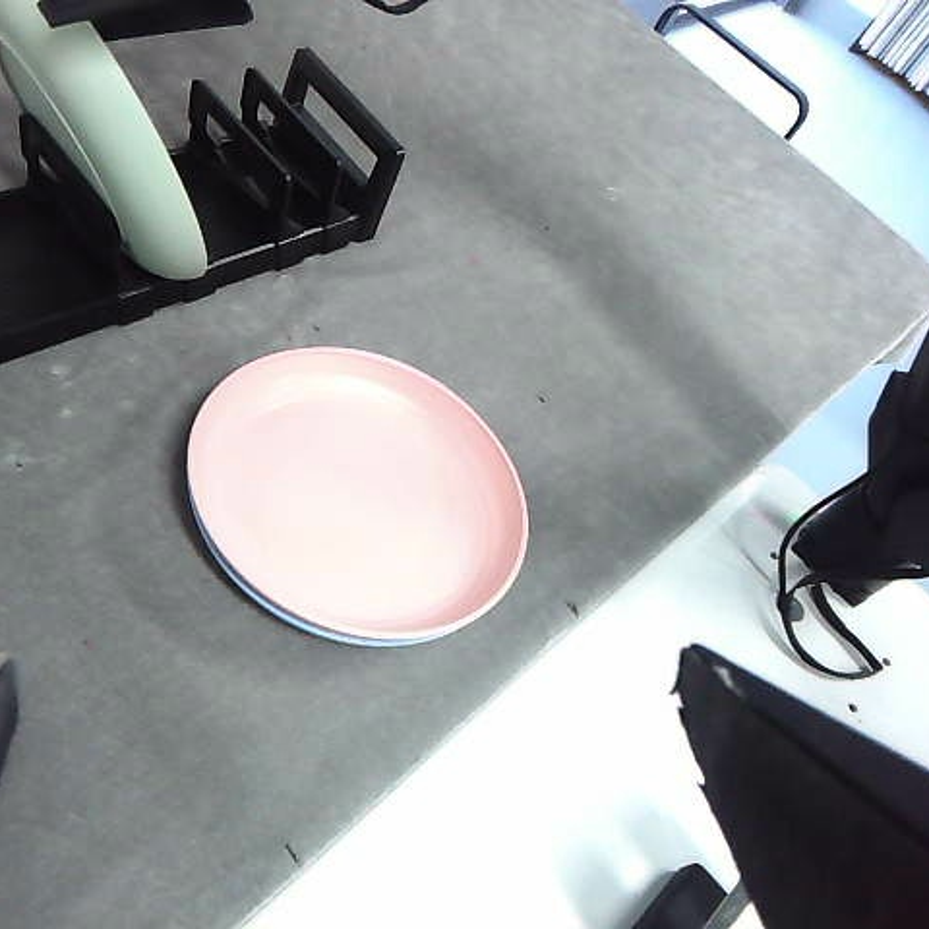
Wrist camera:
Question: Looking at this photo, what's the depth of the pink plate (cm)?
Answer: approx. 52.7 cm

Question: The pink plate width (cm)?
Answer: approx. 20.2 cm

